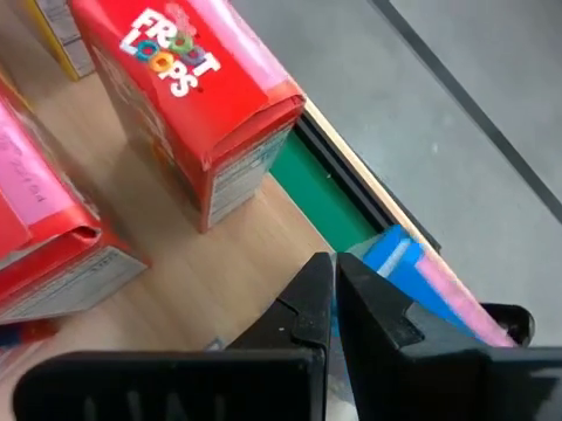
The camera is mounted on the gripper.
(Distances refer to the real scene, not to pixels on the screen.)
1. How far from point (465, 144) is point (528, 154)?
Approximately 31.0 centimetres.
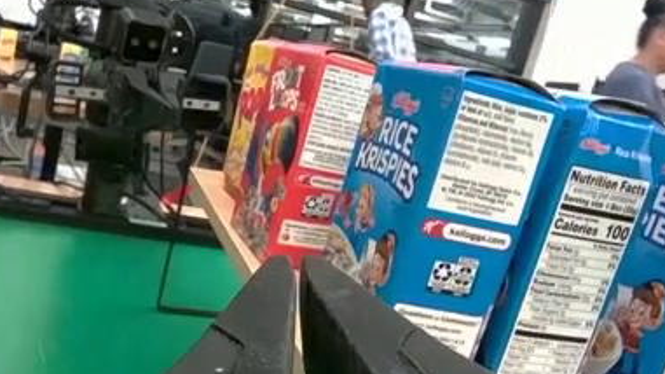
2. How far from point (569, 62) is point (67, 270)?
Approximately 471.1 centimetres.
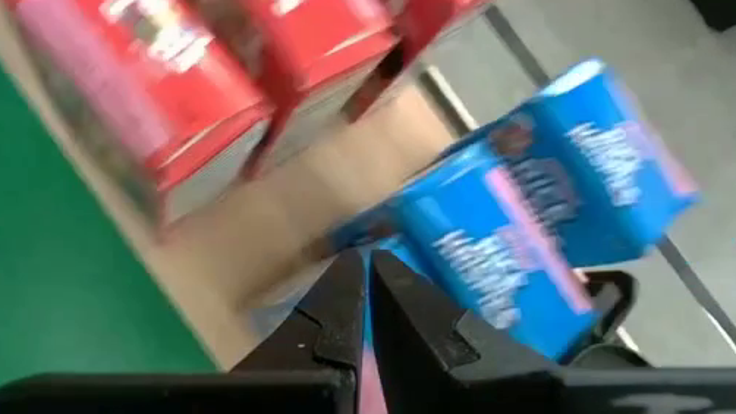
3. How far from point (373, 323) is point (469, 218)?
Approximately 6.2 centimetres.
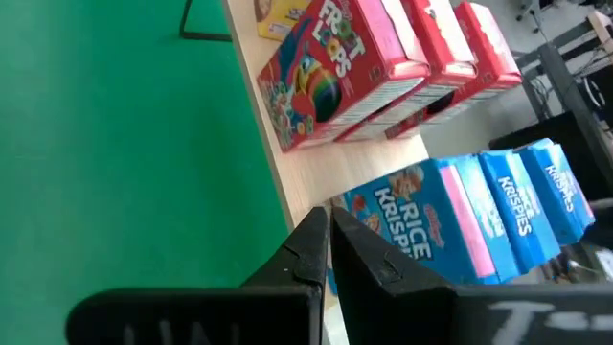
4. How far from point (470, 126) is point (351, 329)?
Approximately 258.4 centimetres.
